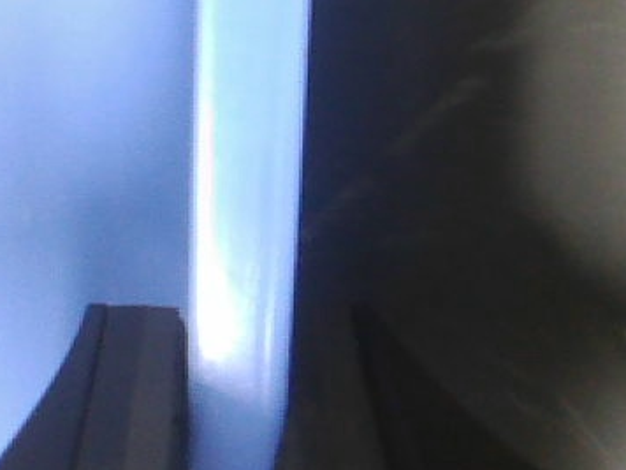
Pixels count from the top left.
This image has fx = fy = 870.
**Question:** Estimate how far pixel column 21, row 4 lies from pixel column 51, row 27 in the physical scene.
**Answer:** Around 6mm

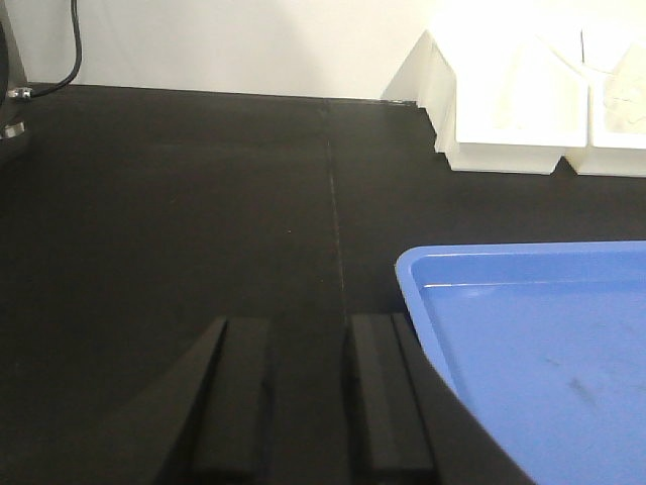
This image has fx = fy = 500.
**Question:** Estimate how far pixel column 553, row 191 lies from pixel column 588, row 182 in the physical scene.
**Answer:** Around 56mm

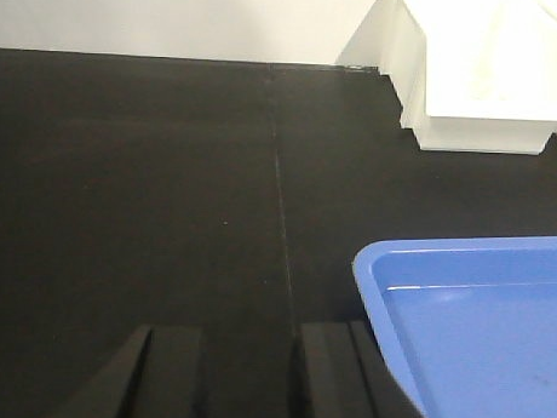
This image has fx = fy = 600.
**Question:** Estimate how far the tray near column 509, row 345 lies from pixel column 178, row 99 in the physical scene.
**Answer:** Around 431mm

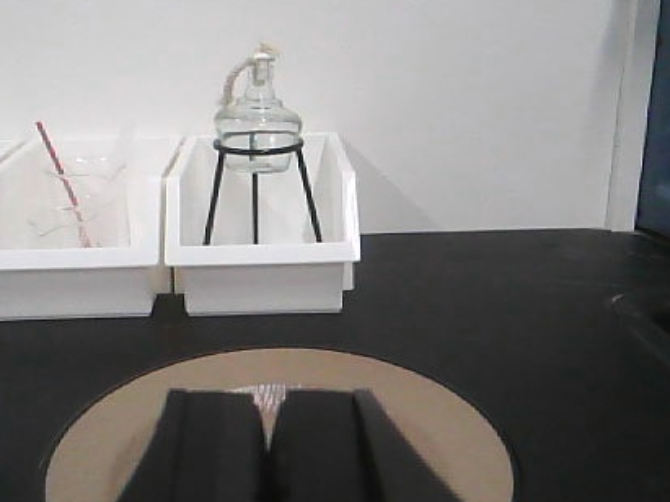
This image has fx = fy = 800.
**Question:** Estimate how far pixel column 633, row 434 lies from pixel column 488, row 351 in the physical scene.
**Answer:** Around 128mm

